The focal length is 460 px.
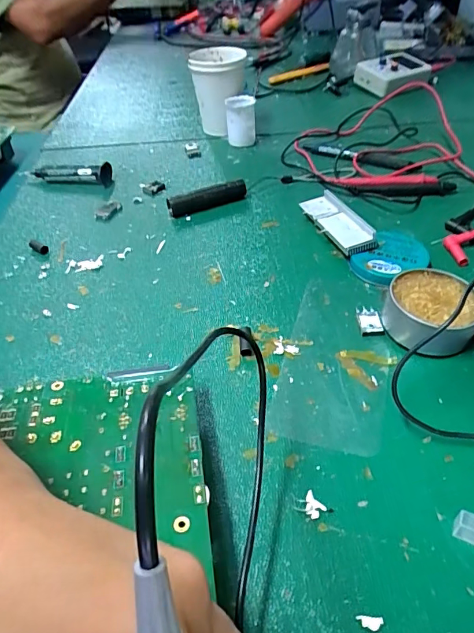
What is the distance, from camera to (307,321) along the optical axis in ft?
1.162

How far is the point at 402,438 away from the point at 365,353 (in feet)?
0.224

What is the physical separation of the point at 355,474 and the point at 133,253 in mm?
281

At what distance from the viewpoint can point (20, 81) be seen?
1.089 m

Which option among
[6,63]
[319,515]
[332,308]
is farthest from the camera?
[6,63]

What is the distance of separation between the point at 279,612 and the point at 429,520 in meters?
0.092

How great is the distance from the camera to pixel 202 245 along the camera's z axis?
43.2 cm

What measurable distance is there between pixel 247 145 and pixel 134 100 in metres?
0.235

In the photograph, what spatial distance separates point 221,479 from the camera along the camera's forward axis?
26.6 cm

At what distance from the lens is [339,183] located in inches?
19.30

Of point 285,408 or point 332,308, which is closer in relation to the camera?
point 285,408

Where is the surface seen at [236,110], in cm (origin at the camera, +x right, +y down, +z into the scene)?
(-0.1, -24.8, 55.1)

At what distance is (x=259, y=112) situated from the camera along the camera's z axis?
0.589 m

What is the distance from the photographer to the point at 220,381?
0.318 metres

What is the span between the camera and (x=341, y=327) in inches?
13.64

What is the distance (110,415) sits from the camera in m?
0.266

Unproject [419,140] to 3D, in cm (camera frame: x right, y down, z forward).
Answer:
(22.6, -21.7, 56.4)

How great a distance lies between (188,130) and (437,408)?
511 mm

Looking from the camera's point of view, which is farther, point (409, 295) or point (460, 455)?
point (409, 295)

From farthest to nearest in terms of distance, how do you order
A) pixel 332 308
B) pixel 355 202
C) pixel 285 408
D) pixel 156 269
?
pixel 355 202
pixel 156 269
pixel 332 308
pixel 285 408

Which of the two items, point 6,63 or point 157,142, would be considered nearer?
point 157,142

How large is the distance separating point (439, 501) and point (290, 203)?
0.319 m

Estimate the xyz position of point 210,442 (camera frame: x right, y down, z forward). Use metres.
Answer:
(-0.017, 0.079, 0.286)
